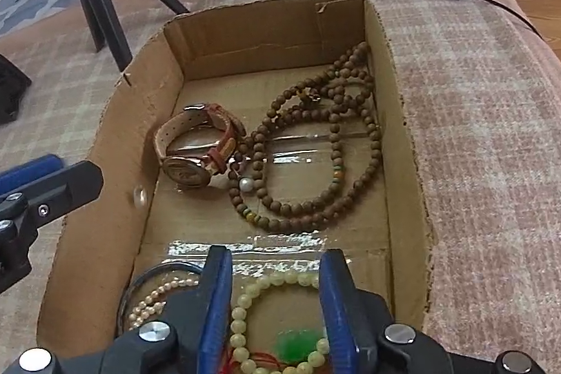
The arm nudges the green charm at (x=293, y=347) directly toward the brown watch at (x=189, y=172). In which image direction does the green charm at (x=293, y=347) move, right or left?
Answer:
Left.
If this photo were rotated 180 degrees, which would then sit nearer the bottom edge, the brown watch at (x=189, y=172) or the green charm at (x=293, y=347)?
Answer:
The brown watch.
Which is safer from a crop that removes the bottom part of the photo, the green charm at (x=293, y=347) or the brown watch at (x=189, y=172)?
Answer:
The brown watch.
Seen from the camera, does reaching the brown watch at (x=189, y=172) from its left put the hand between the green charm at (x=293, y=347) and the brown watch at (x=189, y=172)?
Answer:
No.
